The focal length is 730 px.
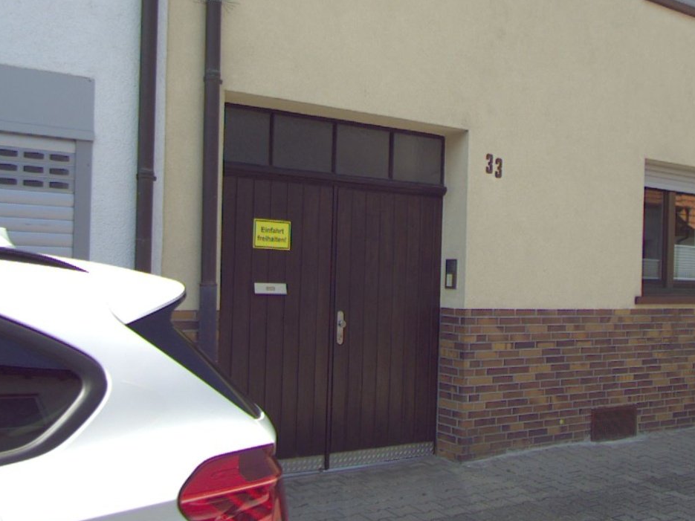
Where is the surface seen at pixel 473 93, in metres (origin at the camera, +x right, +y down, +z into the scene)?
(1.01, -1.30, 6.02)

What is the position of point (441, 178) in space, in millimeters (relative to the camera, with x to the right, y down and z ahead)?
(769, -656, 6135)

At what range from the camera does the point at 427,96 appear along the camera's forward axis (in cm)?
572

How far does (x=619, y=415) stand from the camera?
7.13 metres

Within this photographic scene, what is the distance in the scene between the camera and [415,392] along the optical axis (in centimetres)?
606

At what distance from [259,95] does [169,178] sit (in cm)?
91

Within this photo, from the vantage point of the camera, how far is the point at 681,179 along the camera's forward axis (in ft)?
25.9

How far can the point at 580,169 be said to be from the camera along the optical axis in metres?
6.75

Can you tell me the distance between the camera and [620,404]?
7.07 meters

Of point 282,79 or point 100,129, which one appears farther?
point 282,79

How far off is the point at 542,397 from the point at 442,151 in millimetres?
2219

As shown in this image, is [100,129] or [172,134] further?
[172,134]

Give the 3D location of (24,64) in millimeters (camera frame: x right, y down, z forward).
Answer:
(-1795, -1047, 3966)

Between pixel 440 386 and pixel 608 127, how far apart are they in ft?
9.39

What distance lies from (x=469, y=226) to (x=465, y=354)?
0.99m

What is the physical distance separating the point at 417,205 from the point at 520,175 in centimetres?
97

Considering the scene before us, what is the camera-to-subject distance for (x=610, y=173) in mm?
6986

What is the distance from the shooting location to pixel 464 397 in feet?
19.4

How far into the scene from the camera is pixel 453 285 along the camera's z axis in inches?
235

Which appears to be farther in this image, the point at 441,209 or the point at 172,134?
the point at 441,209

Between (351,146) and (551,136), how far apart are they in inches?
77.3

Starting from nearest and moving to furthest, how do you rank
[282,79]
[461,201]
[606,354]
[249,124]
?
[282,79]
[461,201]
[606,354]
[249,124]

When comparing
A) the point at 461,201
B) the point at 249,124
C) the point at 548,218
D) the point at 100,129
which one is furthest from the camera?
the point at 249,124
